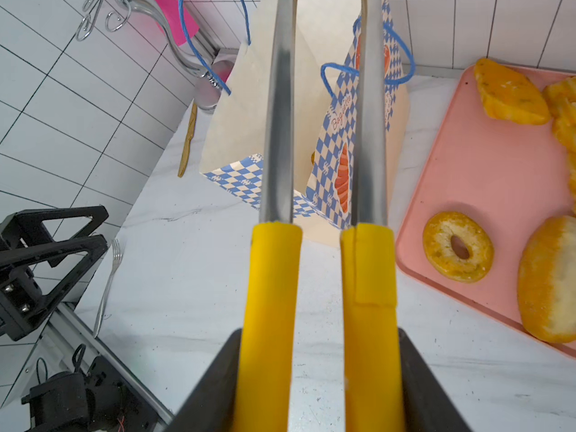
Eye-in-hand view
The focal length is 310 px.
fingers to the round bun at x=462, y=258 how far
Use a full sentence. Measured at the fingertips, my distance to the round bun at x=462, y=258 is 41.5 cm.
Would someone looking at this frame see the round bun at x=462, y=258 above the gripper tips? Yes.
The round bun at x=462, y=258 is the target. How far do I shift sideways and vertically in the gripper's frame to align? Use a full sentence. Aligning the claw with the round bun at x=462, y=258 in the tool frame takes 20.8 cm to the right and 21.8 cm down.
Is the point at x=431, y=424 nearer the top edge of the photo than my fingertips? No.
